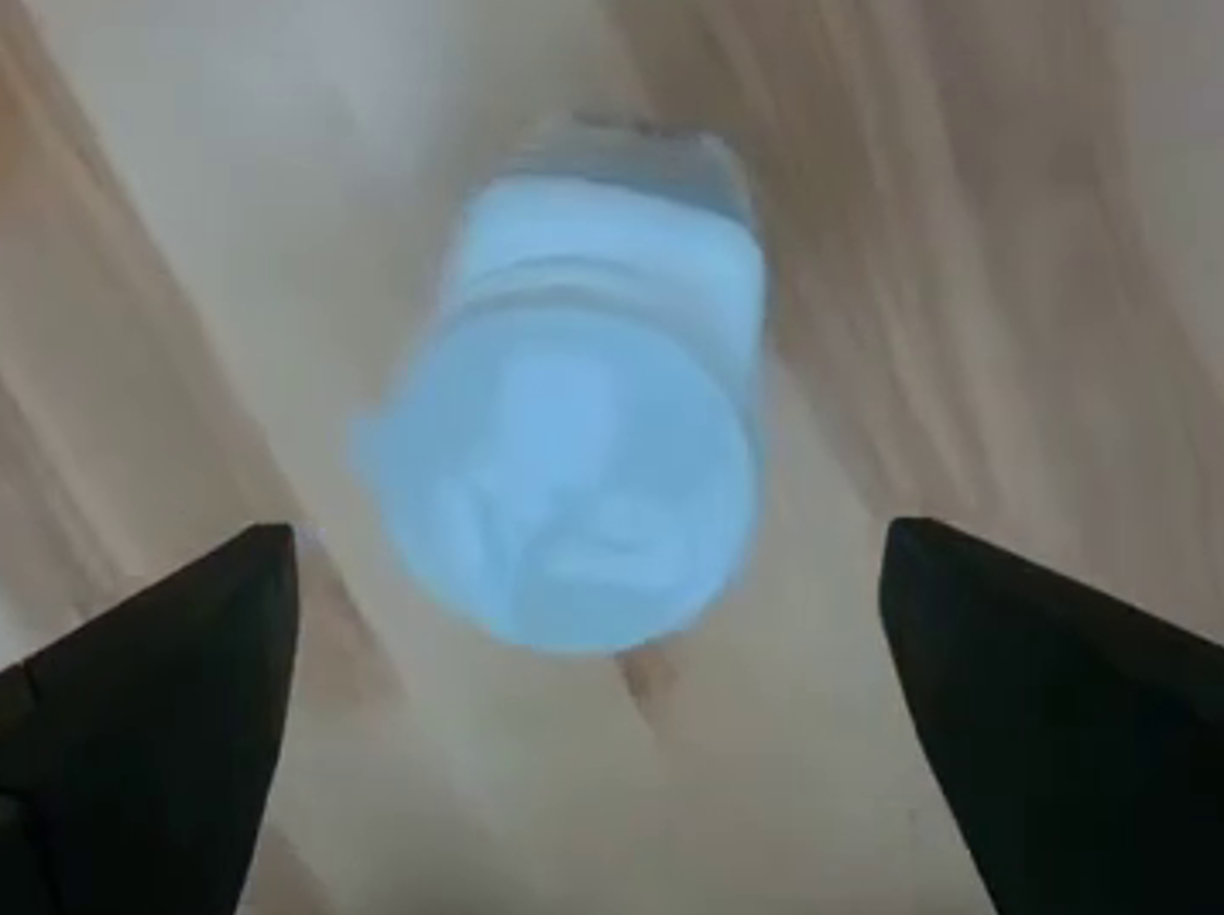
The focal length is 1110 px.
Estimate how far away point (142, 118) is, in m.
0.188
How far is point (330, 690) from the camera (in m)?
0.226
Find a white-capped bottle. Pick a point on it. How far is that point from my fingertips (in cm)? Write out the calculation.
Where the fingertips would meet: at (590, 576), depth ≈ 11.0 cm
White-capped bottle: at (560, 423), depth ≈ 10.2 cm
Ahead = object depth - fingertip depth = 10.2 - 11.0 = -0.8 cm
Right of the fingertips ≈ -0.3 cm
Down from the fingertips ≈ -1.5 cm
Straight-line distance = √(ahead² + right² + down²) = √((-0.8)² + (-0.3)² + (-1.5)²) = 1.7 cm
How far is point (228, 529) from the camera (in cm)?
21.5
